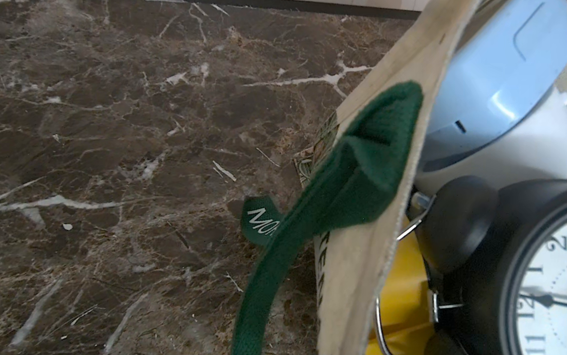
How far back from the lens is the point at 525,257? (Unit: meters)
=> 0.097 meters
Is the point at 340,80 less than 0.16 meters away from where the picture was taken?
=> No
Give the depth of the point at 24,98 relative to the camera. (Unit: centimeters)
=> 31.4 centimeters
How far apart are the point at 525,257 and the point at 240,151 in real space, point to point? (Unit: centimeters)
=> 26.1 centimeters
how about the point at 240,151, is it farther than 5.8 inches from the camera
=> Yes
